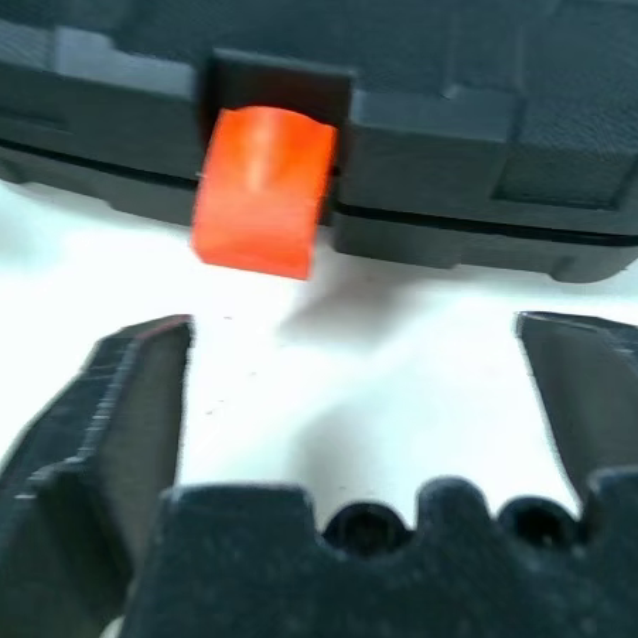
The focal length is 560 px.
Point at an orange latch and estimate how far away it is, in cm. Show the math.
Position in the image: (263, 184)
Endpoints: (245, 269), (279, 110)
Span in pixels = sqrt((279 - 245)^2 + (269 - 110)^2) = 163 px
True span ≈ 4.0 cm
Distance = focal length * true span / span in pixels = 560 * 4.0 / 163 = 13.7 cm
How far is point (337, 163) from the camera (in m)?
0.146
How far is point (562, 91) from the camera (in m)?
0.136
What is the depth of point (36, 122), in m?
0.153
